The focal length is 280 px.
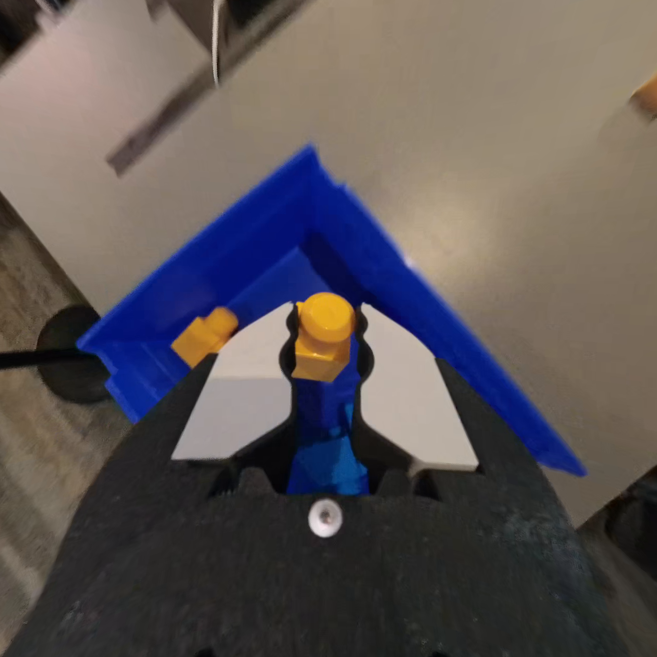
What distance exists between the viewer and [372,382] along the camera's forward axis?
0.084 meters

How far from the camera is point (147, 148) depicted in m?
0.297

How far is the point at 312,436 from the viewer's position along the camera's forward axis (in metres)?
0.282

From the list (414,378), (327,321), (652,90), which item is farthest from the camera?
(652,90)

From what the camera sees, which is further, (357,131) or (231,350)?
(357,131)

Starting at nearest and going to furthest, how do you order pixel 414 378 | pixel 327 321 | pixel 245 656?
pixel 245 656
pixel 414 378
pixel 327 321

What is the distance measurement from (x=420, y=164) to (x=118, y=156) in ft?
1.055

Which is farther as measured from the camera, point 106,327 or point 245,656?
point 106,327

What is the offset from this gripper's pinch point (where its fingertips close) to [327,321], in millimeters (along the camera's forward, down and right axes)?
(-19, 7, 0)

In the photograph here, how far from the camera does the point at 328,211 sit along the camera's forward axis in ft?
0.747

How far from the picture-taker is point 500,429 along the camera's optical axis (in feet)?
0.232

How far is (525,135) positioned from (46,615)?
41.1 cm

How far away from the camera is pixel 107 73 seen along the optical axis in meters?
0.299

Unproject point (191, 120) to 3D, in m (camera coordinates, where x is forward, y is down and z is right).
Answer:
(0.294, -0.222, -0.147)

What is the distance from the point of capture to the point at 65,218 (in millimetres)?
301

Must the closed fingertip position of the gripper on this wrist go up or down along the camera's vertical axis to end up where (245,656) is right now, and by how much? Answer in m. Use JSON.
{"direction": "down", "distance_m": 0.053}

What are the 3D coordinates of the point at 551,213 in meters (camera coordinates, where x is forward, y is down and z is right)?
(0.275, -0.115, 0.223)

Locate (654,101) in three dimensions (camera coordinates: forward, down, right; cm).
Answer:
(26.4, -21.7, 31.2)

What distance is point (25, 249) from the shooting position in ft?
3.543

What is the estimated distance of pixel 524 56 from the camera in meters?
0.277

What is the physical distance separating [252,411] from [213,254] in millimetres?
169

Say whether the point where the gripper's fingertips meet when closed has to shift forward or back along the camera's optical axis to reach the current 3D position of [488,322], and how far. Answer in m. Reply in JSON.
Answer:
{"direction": "forward", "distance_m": 0.135}

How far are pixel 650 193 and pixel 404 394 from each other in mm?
382

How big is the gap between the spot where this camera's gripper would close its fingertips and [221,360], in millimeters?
67

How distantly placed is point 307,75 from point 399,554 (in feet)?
1.275

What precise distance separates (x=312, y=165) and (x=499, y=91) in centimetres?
23.7

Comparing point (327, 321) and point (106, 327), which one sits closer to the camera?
point (327, 321)
